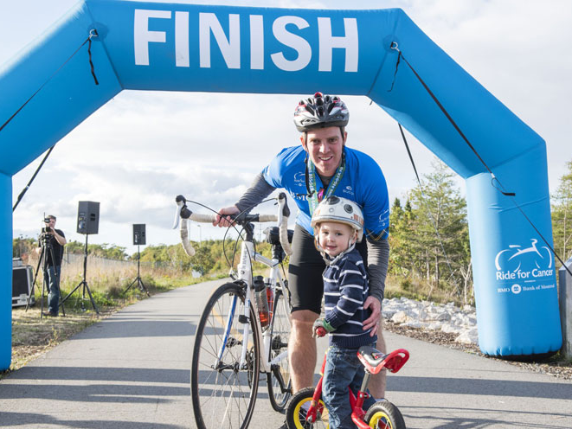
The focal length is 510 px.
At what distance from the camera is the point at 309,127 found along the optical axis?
2.88 metres

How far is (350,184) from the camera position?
9.82 ft

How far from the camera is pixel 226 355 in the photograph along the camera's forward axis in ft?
10.2

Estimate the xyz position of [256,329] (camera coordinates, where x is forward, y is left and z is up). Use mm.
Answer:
(3245, 186, -733)

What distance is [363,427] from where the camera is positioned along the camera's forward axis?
2.52 m

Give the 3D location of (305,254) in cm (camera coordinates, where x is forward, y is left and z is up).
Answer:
(329, -12, -26)

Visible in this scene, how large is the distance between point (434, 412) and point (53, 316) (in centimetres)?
839

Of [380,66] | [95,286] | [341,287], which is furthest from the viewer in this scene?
[95,286]

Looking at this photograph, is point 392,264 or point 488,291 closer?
point 488,291

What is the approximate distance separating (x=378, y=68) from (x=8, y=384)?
4748 millimetres

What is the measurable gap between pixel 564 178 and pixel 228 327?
5770 cm

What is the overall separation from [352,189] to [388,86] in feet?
9.49

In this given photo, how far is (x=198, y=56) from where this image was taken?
5.25 m

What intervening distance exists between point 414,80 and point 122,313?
8.77 meters

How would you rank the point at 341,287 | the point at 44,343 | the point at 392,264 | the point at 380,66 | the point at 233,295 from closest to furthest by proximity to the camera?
the point at 341,287
the point at 233,295
the point at 380,66
the point at 44,343
the point at 392,264

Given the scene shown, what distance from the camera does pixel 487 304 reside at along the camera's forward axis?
18.7ft

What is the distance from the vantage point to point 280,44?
17.3ft

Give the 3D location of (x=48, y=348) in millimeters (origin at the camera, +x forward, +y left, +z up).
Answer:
(6765, 3104, -1752)

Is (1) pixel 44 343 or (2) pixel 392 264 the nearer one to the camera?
(1) pixel 44 343

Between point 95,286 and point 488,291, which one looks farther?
point 95,286

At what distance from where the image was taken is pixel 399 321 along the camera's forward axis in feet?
31.1

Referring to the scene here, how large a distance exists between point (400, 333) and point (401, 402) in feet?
13.1

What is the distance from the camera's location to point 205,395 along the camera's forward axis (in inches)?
119
